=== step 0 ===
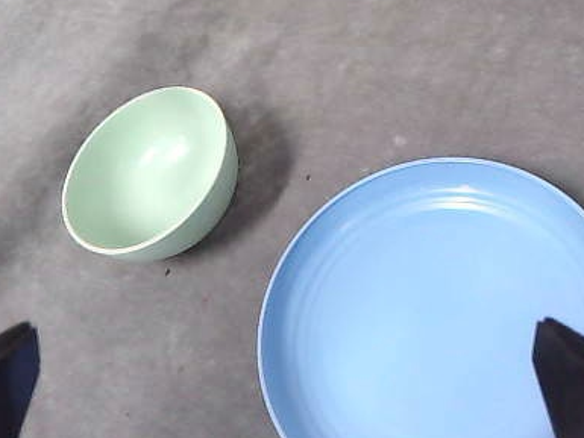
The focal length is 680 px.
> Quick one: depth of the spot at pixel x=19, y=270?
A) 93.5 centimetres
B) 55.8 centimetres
B
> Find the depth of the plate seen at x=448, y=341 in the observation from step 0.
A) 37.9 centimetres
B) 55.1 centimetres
A
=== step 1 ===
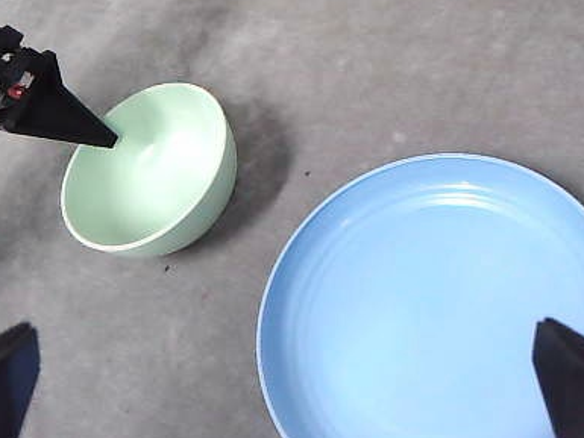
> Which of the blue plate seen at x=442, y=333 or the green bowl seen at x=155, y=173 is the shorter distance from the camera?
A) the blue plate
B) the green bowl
A
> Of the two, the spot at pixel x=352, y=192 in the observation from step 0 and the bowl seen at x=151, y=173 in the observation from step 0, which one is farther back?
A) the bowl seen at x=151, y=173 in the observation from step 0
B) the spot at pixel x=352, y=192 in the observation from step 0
A
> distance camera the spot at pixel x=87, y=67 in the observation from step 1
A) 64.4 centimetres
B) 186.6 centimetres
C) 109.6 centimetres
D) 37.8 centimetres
A
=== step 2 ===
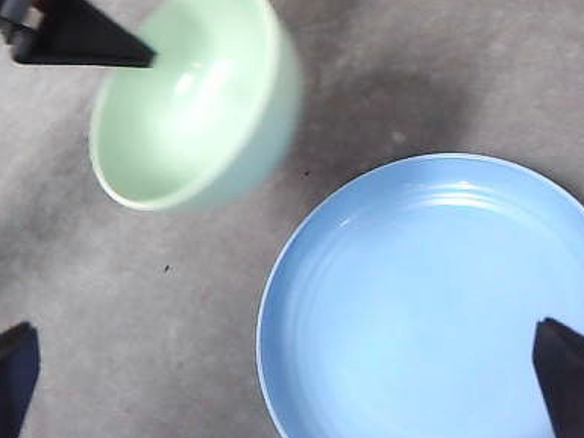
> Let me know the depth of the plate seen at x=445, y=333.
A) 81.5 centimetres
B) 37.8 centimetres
B
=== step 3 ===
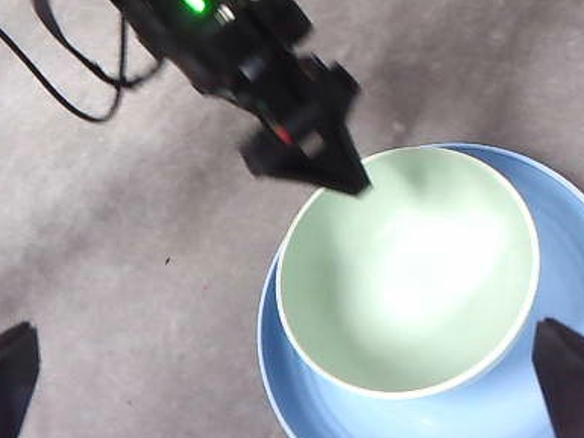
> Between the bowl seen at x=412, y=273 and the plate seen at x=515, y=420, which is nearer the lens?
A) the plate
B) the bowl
A
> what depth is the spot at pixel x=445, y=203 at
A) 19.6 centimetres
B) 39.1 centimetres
B
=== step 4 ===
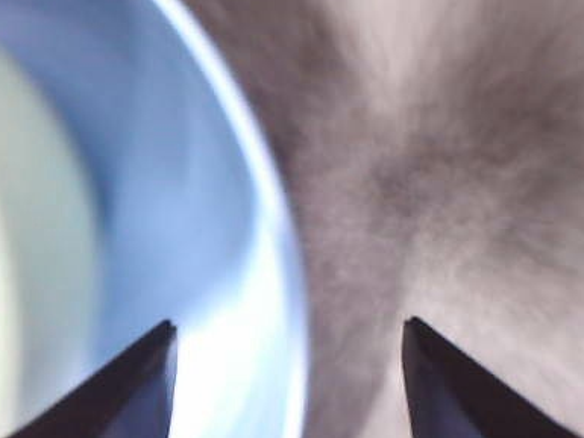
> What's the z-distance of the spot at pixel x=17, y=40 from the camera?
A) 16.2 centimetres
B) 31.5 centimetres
A
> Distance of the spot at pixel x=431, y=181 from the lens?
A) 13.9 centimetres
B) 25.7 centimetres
A
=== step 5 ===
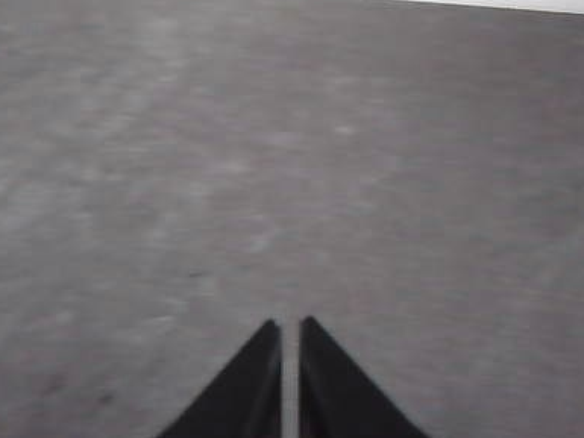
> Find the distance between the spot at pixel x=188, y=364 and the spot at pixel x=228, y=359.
1.8 centimetres
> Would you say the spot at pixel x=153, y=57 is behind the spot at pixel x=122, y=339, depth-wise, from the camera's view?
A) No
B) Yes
B
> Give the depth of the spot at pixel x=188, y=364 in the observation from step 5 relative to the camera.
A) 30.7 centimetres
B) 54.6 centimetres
A
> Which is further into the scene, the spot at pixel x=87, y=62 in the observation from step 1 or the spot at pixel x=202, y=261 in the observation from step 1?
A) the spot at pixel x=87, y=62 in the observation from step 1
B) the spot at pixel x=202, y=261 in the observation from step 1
A
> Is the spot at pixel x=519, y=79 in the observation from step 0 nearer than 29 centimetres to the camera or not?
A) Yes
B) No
B
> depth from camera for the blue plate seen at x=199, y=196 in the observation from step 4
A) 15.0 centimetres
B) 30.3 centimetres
A
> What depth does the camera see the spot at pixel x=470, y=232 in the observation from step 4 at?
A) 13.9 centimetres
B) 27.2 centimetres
A
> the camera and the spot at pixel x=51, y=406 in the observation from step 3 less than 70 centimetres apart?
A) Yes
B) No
A
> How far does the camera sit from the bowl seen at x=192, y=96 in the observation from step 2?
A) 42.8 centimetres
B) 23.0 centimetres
A
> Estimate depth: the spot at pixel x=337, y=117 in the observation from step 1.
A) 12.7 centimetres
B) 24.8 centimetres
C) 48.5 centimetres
C
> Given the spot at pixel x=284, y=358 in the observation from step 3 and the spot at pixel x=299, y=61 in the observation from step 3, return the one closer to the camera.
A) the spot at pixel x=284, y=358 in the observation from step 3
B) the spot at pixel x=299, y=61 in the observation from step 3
B
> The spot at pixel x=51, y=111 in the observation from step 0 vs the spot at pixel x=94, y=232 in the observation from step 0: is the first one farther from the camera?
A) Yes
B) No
A
